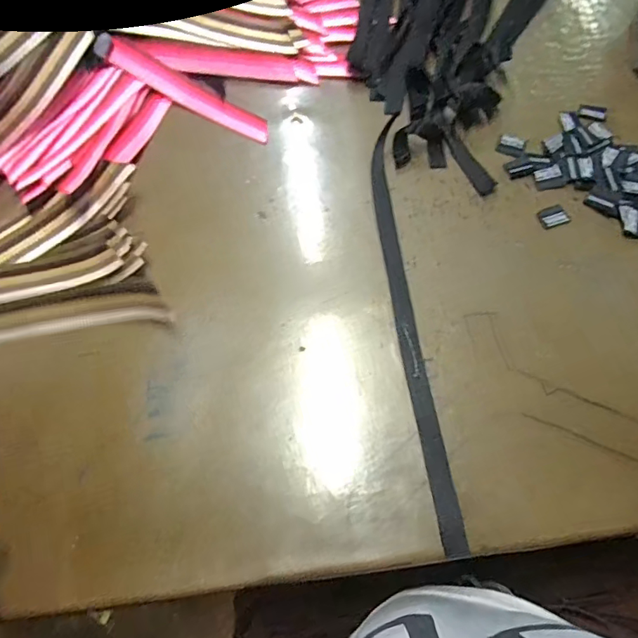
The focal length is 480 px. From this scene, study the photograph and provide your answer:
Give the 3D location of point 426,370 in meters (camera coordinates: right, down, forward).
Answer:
(0.081, 0.039, 0.365)

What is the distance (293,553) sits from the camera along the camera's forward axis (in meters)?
0.327

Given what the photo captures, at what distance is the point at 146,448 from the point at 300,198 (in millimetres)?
242

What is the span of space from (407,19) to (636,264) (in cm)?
32.4

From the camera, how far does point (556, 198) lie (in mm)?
417

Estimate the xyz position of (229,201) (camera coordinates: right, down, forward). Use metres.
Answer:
(-0.080, -0.105, 0.431)

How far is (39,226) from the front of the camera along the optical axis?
404 millimetres

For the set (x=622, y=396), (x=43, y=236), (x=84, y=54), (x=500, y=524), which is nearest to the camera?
(x=500, y=524)

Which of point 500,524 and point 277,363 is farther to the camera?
point 277,363

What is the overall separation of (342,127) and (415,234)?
5.19 inches

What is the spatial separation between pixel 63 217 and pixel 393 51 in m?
0.348

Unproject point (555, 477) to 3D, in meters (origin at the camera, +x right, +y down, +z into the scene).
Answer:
(0.164, 0.110, 0.334)

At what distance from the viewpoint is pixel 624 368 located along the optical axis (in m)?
0.363

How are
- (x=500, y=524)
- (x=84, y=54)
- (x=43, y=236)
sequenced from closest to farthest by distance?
(x=500, y=524)
(x=43, y=236)
(x=84, y=54)

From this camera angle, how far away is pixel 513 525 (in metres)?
0.320

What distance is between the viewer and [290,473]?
34.7cm

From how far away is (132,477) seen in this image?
34.7cm

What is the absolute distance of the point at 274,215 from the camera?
16.73 inches

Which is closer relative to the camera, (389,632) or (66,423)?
(389,632)

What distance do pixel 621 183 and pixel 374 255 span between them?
0.220 meters

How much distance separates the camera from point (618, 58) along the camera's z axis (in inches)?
18.75

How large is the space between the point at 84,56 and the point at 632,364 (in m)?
0.552

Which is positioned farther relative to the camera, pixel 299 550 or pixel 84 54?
pixel 84 54
